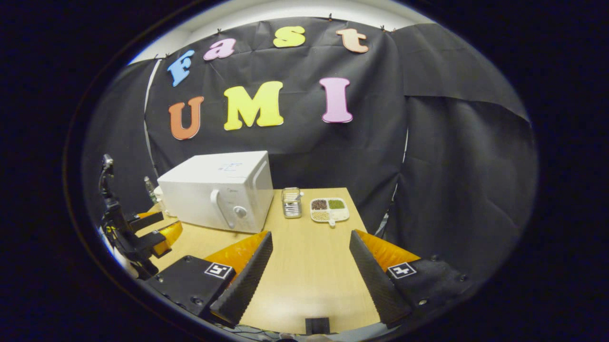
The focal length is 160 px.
lens-to-spot at (x=397, y=225) distance	36.4 inches.
the spot at (x=243, y=145) / the spot at (x=200, y=154) distance	12.9 inches.
Euclidean the spot at (x=397, y=225)–the spot at (x=269, y=282)	39.4 inches.
the spot at (x=192, y=125) z-depth	28.5 inches.
distance between the spot at (x=375, y=222) and the spot at (x=192, y=125)	61.3 inches.
depth to the spot at (x=269, y=282)	11.7 inches.
the spot at (x=200, y=154) range from camera	31.7 inches.
